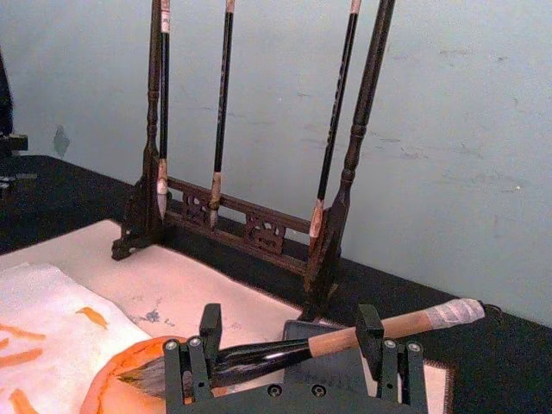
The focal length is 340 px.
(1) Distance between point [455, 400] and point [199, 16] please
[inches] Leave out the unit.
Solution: 22.9
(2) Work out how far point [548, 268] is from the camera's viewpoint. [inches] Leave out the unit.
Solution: 15.2
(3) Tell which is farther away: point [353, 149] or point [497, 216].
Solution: point [497, 216]
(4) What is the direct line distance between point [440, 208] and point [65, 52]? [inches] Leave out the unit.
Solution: 30.3
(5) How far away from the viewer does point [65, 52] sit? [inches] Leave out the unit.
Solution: 27.5
